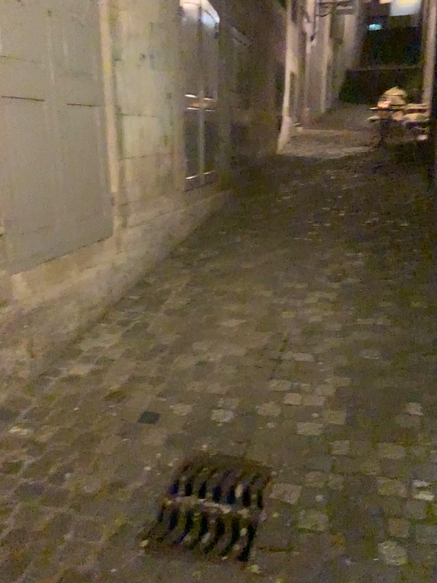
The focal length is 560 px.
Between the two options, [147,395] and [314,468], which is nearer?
[314,468]

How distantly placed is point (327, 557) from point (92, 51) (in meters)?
2.88

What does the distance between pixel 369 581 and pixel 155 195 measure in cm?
340

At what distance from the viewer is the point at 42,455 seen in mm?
2216

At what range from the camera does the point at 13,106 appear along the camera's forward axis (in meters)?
2.52

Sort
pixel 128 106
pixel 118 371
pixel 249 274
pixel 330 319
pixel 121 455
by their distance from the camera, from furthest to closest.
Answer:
pixel 249 274 → pixel 128 106 → pixel 330 319 → pixel 118 371 → pixel 121 455

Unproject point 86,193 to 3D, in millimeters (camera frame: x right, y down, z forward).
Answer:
(-782, -583, 3309)

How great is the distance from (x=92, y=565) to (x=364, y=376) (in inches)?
62.3

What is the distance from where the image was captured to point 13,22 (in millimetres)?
2464

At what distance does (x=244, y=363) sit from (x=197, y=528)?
115 cm

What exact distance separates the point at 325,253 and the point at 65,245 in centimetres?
231

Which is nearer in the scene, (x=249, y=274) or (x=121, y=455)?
(x=121, y=455)

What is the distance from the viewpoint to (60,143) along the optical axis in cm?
296

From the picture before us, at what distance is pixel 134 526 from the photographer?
1.91m

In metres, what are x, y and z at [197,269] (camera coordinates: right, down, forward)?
(-0.17, -0.17, 4.31)

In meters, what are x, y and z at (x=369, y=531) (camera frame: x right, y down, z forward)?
(0.49, 0.78, 1.81)

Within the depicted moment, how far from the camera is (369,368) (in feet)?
9.27

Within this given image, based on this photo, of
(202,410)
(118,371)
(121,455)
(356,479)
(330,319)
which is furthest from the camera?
(330,319)

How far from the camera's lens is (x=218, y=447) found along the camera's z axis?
7.57 ft

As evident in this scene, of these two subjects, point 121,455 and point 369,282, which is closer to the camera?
point 121,455

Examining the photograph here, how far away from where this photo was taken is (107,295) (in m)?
3.67

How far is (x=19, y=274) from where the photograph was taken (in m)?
2.67

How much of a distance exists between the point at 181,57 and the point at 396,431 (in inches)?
155
